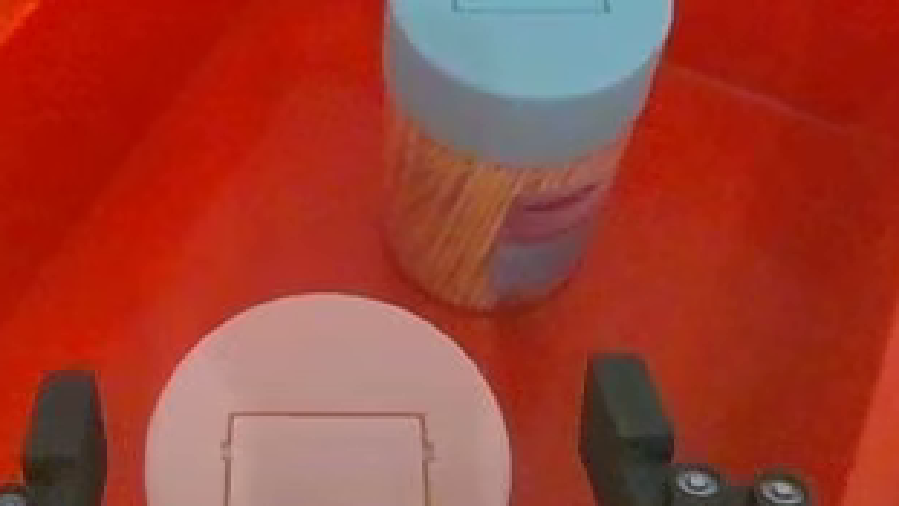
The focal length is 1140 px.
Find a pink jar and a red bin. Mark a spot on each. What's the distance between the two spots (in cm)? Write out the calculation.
Pink jar: at (322, 504), depth: about 15.3 cm
Red bin: at (813, 44), depth: about 26.1 cm
Difference across the image: about 13.8 cm
Depth difference = 26.1 - 15.3 = 10.8 cm
Distance = sqrt(difference across the image^2 + depth difference^2) = sqrt(13.8^2 + 10.8^2) = 17.5 cm
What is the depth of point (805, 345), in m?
0.25
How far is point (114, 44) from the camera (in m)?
0.25
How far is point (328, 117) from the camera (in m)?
0.28
